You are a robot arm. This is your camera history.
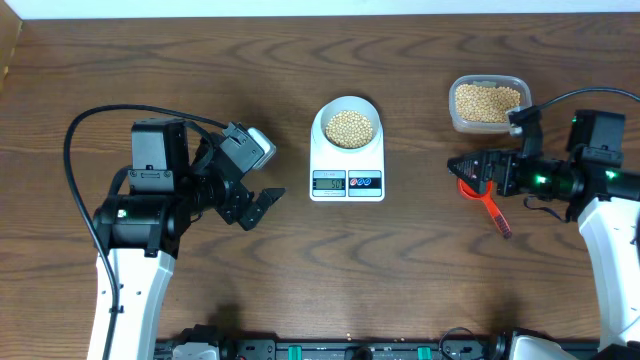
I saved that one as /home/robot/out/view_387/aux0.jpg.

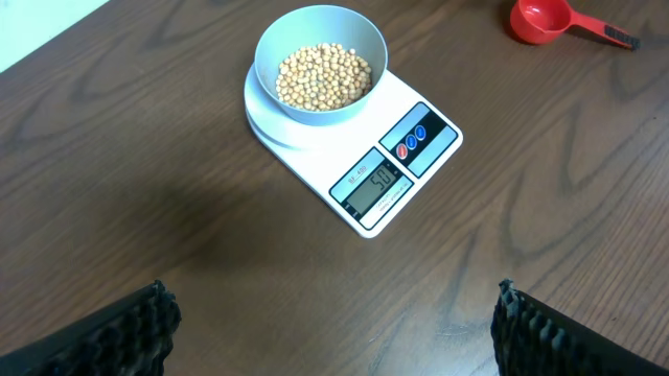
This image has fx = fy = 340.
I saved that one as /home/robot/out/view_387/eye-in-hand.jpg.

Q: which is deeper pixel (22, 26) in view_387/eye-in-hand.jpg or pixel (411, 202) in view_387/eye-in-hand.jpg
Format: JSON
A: {"value": "pixel (22, 26) in view_387/eye-in-hand.jpg"}
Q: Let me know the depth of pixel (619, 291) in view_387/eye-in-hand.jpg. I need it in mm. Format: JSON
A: {"value_mm": 314}
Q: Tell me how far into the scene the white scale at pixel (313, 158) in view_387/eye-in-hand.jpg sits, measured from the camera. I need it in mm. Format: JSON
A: {"value_mm": 338}
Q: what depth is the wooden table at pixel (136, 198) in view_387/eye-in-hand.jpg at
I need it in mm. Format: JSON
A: {"value_mm": 354}
